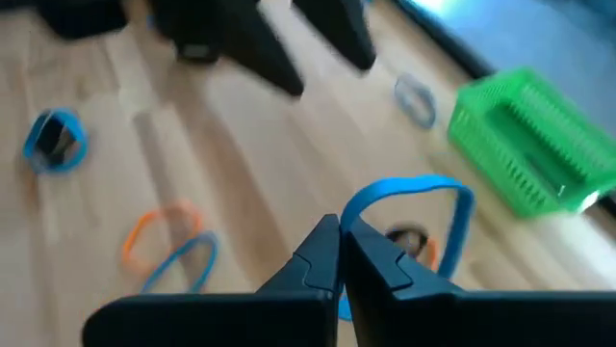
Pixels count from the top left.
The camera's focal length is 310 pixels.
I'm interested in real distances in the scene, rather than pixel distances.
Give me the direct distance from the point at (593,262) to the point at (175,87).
About 0.470 meters, straight-line.
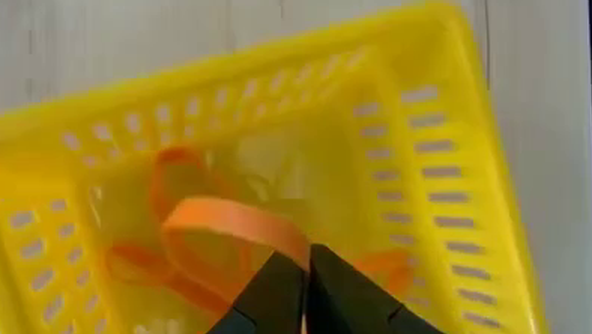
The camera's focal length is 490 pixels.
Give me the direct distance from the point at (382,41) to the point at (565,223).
About 0.128 meters, straight-line.
